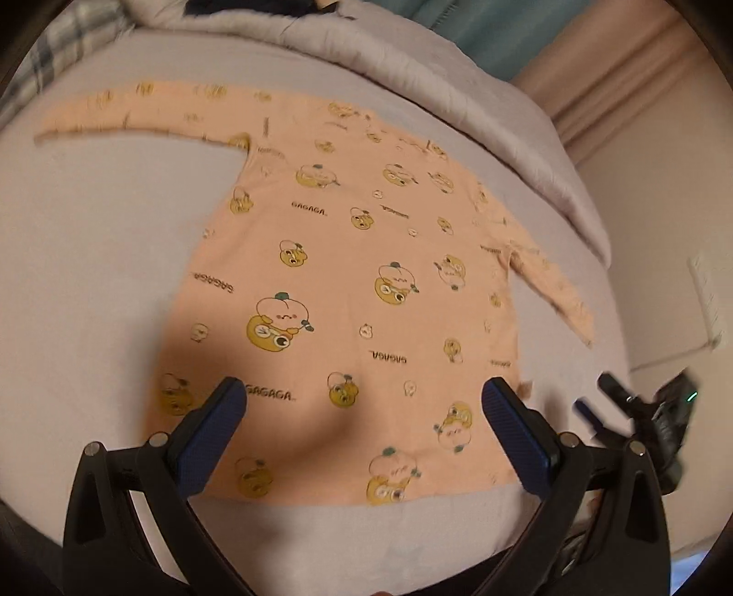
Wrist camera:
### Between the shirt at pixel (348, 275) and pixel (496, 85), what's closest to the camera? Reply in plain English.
Pretty sure it's the shirt at pixel (348, 275).

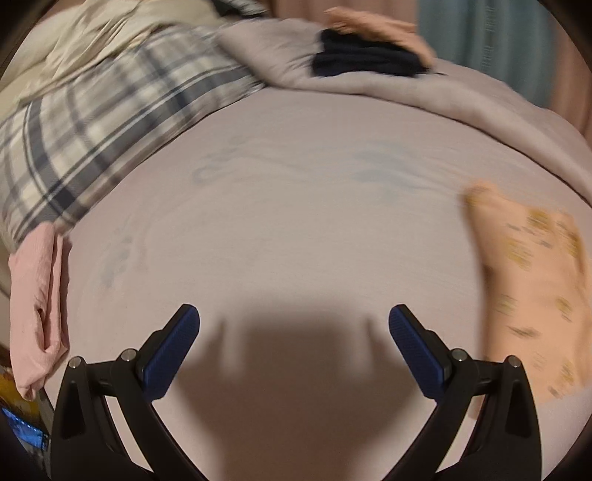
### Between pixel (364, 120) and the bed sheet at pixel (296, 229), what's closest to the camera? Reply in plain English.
Pretty sure it's the bed sheet at pixel (296, 229).

